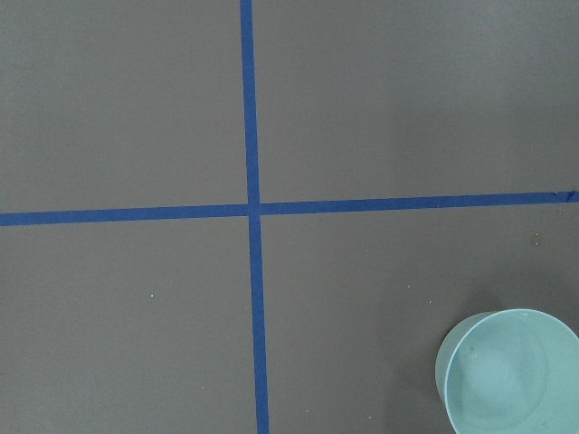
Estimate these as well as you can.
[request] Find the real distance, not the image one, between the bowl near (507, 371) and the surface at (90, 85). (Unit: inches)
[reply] The distance is about 17.1in.
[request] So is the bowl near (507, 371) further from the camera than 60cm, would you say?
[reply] nope
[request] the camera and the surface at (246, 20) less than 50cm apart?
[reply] yep
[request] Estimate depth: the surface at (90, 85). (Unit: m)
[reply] About 0.351m.
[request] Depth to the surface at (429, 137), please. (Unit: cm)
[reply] The depth is 37.0cm.
